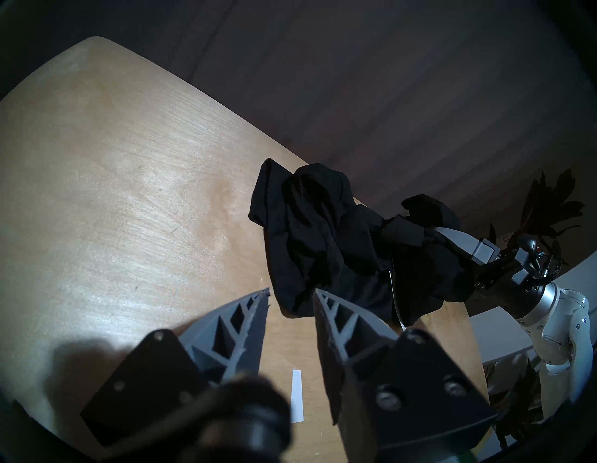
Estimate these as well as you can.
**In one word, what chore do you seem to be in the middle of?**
Folding

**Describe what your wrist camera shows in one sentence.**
Past my dark gripper fingers, a bunched-up black cloth lies on a light wooden table, with another robot arm reaching in to it from the right.

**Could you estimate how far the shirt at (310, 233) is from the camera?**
27.9 cm

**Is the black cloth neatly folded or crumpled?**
The black cloth is crumpled in a loose heap.

